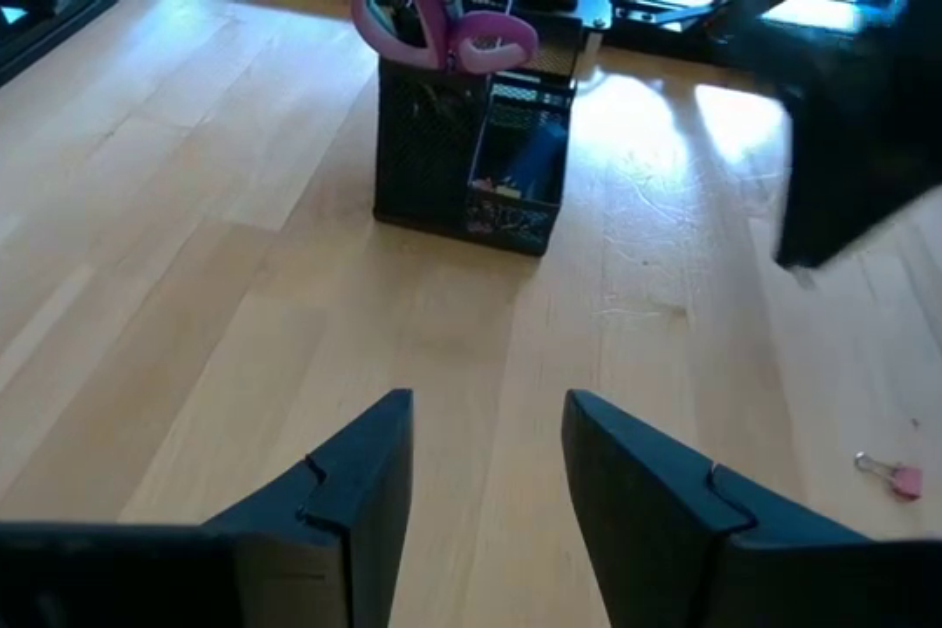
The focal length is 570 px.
(1) gap between jaw tips and the organizer located at (471, 149)?
A: 0.361 meters
B: 0.201 meters
Solution: B
